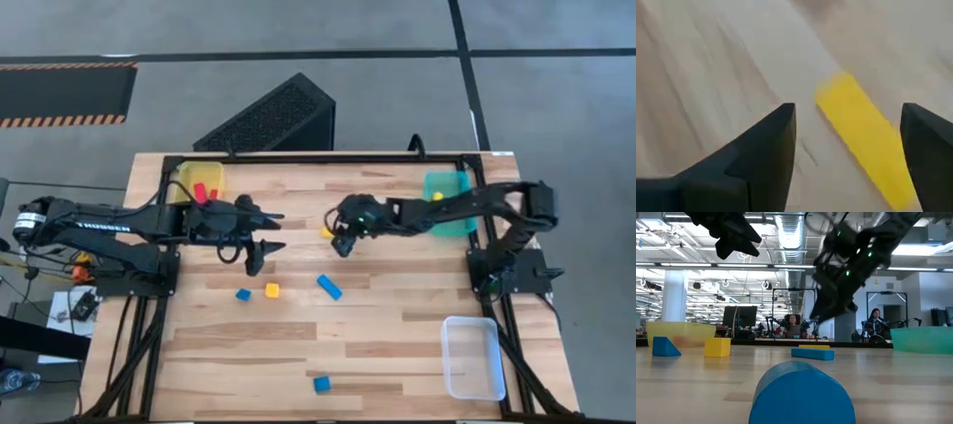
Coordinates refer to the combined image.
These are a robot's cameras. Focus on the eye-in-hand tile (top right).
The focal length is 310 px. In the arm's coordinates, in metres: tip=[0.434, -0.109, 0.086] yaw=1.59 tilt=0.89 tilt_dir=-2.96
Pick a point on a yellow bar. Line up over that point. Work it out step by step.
Yellow bar: pixel (865, 138)
Where the gripper would land: (867, 168)
Error right in the image: about 0.000 m
Error up in the image: about 0.017 m
Image right, in the arm's axes = (cos(yaw), sin(yaw)) = (cos(1.59), sin(1.59)) = (-0.019, 1.000)
Image up, in the arm's axes = (-sin(yaw), cos(yaw)) = (-1.000, -0.019)
Move = error right * image right + error up * image up = 0.000 * (-0.019, 1.000) + 0.017 * (-1.000, -0.019) = (-0.017, 0.000) m
Target = tip + move = (0.434, -0.109) + (-0.017, 0.000) = (0.417, -0.109) m
Distance to move = sqrt((-0.017)^2 + 0.000^2) = 0.017 m
Lined up before the move (within 0.02 m)? 0.017 < 0.02, so yes
